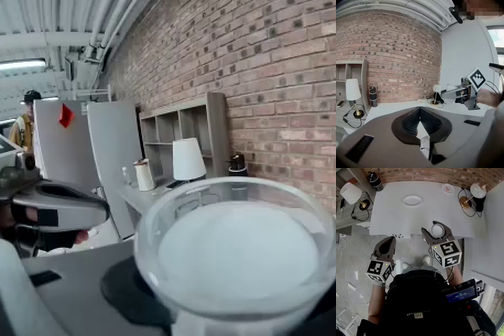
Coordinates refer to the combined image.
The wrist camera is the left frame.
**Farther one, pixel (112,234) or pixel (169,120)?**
pixel (112,234)

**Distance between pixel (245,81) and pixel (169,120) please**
0.72 meters

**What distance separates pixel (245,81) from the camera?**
0.67 meters

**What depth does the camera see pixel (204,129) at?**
1.01 meters

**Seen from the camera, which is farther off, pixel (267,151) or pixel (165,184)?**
pixel (165,184)

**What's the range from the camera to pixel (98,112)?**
1.69 meters

